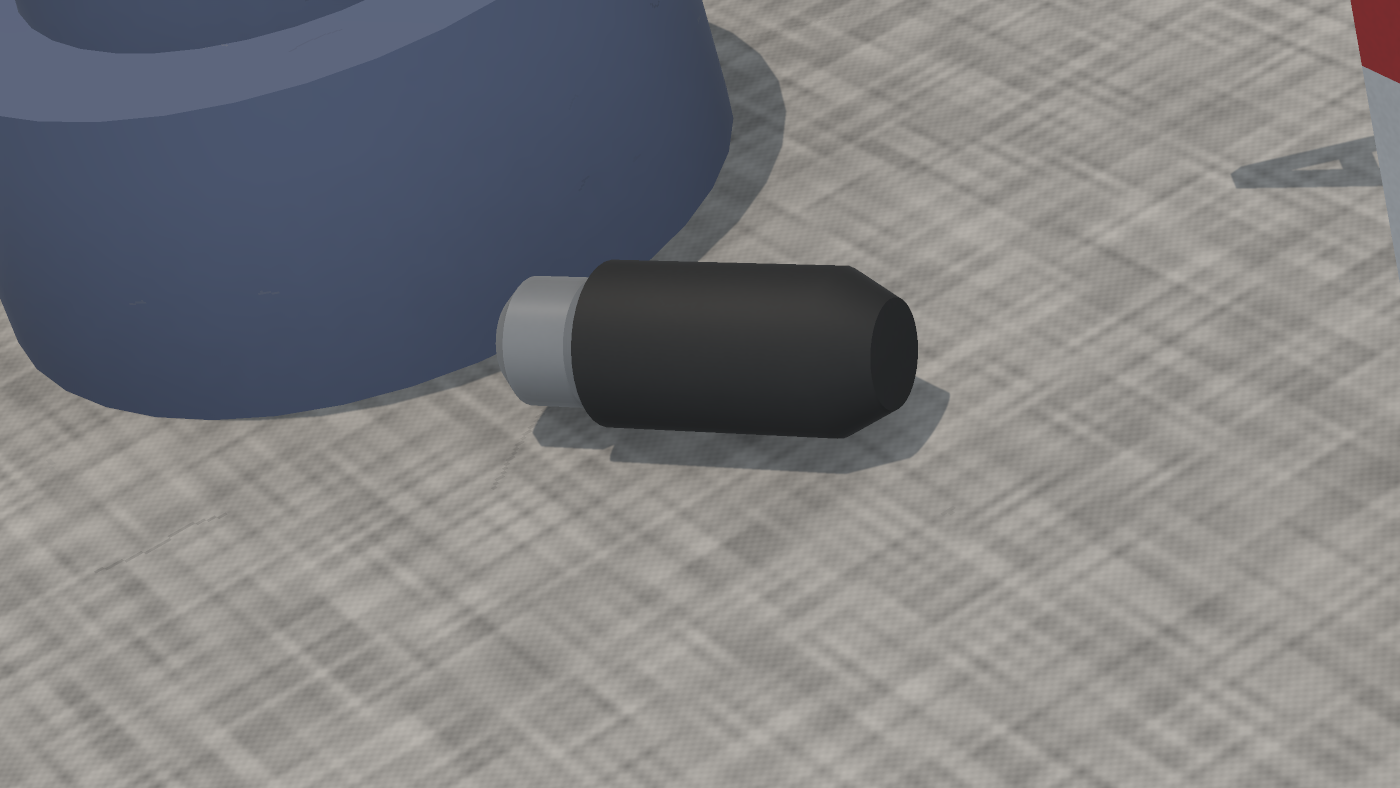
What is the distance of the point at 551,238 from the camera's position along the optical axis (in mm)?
511

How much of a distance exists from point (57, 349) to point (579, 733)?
0.414 feet

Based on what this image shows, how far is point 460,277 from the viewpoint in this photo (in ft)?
1.662

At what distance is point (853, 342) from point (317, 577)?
0.075m

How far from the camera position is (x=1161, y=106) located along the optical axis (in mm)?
525

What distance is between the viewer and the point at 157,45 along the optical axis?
1.879 ft

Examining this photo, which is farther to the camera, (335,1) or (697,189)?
(335,1)

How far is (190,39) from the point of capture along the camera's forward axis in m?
0.577

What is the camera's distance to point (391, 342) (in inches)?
20.02

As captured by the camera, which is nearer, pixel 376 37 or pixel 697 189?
pixel 376 37

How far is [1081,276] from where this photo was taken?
494 mm

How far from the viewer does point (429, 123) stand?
0.495 meters

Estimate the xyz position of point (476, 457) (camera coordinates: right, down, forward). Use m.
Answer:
(-0.029, 0.008, 0.494)

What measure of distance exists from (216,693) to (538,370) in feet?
0.193

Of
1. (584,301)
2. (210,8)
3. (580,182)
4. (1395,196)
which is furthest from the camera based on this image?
(210,8)

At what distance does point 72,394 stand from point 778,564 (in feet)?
0.413

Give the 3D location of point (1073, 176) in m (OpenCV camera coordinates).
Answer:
(0.051, -0.030, 0.515)

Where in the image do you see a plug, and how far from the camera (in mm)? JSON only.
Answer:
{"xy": [712, 347], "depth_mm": 469}
